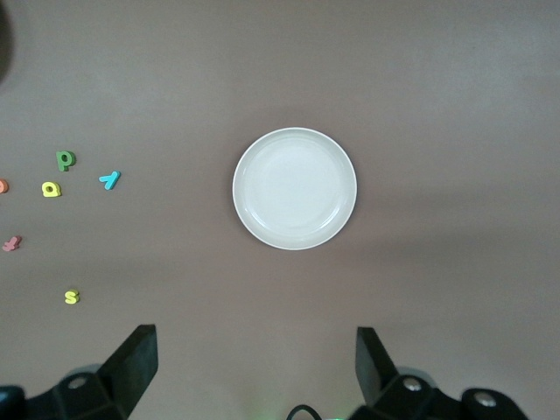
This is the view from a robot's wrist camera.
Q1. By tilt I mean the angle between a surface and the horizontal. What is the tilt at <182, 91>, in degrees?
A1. approx. 0°

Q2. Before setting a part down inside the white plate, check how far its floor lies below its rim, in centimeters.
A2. approx. 1.6 cm

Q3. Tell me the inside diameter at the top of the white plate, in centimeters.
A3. approx. 18.6 cm

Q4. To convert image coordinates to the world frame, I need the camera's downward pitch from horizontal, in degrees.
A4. approx. 77°

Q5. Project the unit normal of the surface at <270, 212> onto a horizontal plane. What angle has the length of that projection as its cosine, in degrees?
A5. approx. 85°

